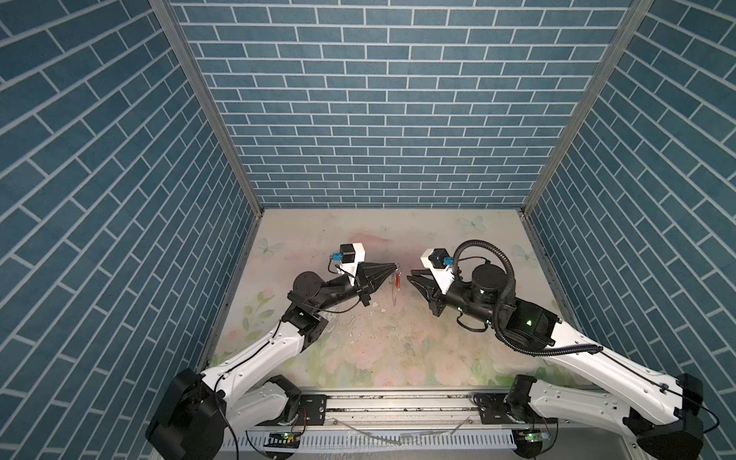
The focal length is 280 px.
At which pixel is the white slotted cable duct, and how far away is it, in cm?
(461, 439), 71.5 cm
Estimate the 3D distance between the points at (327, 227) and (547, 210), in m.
0.90
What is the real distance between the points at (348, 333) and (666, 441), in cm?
70.7
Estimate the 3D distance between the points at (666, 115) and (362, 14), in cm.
77.5
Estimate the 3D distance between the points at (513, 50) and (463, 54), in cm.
14.0
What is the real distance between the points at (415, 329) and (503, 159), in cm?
71.4
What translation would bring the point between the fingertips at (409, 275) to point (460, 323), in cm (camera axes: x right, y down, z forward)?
9.7, 8.8, -7.7
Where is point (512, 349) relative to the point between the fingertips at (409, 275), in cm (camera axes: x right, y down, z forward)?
15.9, 10.0, -17.6
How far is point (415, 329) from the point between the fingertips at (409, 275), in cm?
32.1
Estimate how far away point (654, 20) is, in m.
0.70
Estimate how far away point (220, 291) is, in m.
0.98
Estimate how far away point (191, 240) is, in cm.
83.4
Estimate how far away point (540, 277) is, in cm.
103.7
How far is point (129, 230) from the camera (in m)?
0.62
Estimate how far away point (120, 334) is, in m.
0.61
